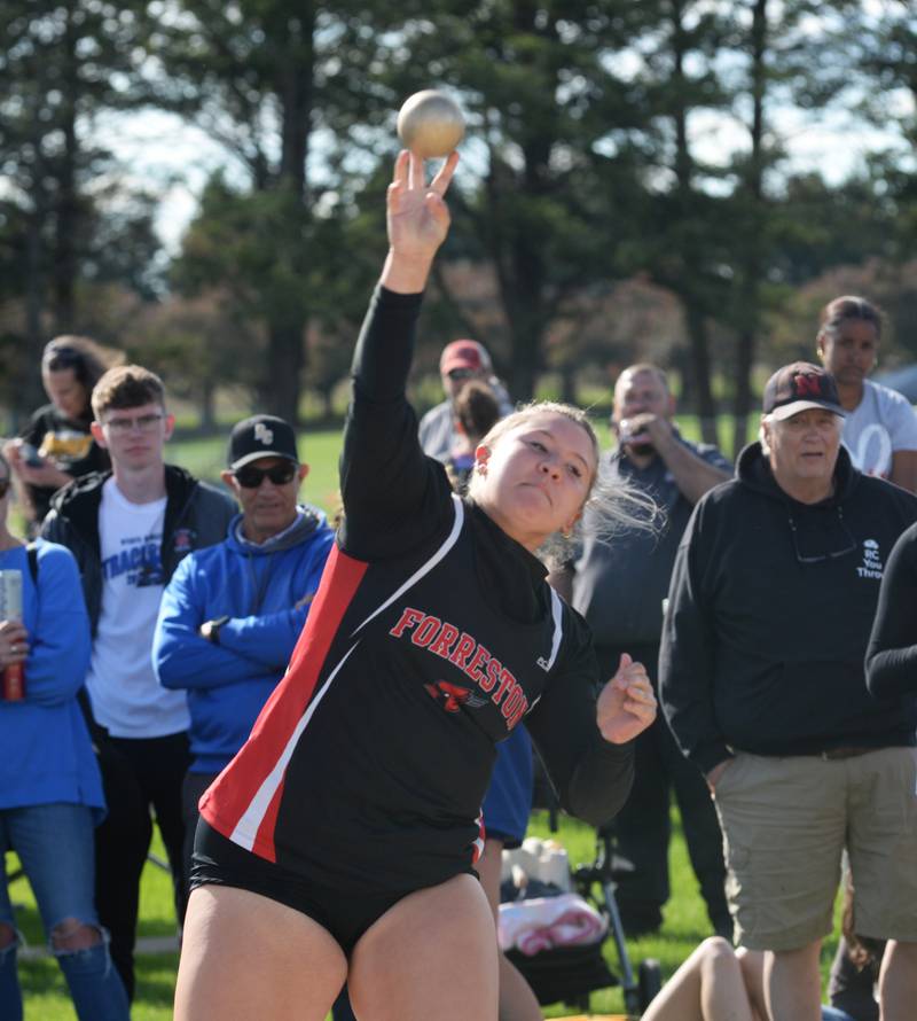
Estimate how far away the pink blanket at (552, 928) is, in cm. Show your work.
Endpoints: (499, 937), (606, 919)
True size: about 38.8 cm
Apparent size = sqrt((606 - 499)^2 + (937 - 919)^2) = 109 px
Focal length: about 3000 px
Depth = focal length * true size / apparent size = 3000 * 38.8 / 109 = 1067.9 cm
